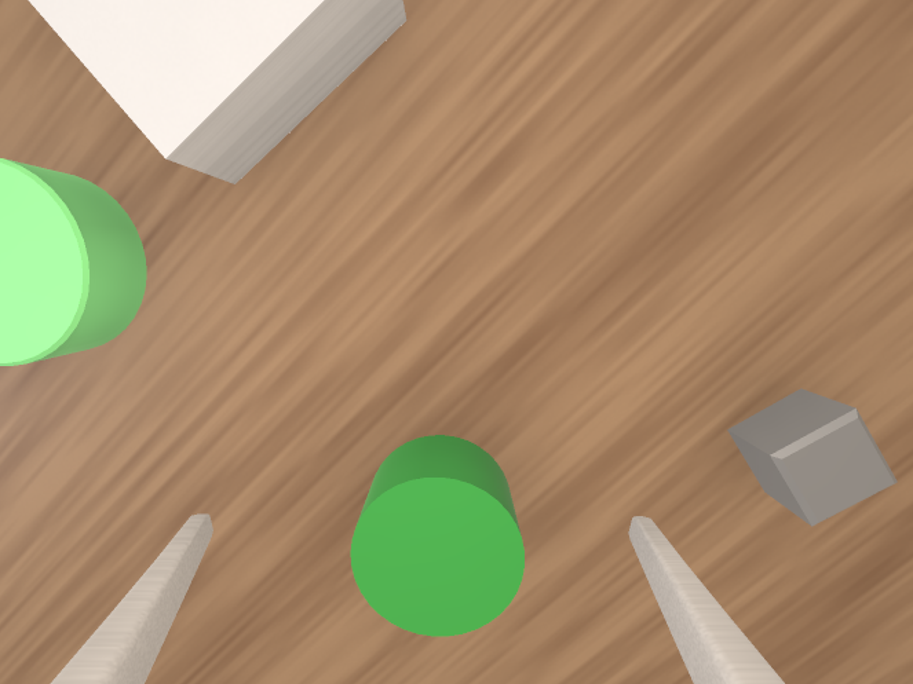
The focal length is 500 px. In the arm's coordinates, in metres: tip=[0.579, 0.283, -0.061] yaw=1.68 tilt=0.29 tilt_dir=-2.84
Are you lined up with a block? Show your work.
Block: at (813, 454)
Going straight down, the gripper lands at: (427, 476)
Error right in the picture ≈ 0.085 m
Error up in the picture ≈ 0.017 m
Picture right, in the arm's axes = (cos(yaw), sin(yaw)) = (cos(1.68), sin(1.68)) = (-0.109, 0.994)
Picture up, in the arm's axes = (-sin(yaw), cos(yaw)) = (-0.994, -0.109)
Move = error right * picture right + error up * picture up = 0.085 * (-0.109, 0.994) + 0.017 * (-0.994, -0.109) = (-0.026, 0.083) m
New position = tip + move = (0.579, 0.283) + (-0.026, 0.083) = (0.553, 0.366) m
Distance to move = sqrt((-0.026)^2 + 0.083^2) = 0.087 m
Lined up (within 0.02 m)? 0.087 >= 0.02, so no
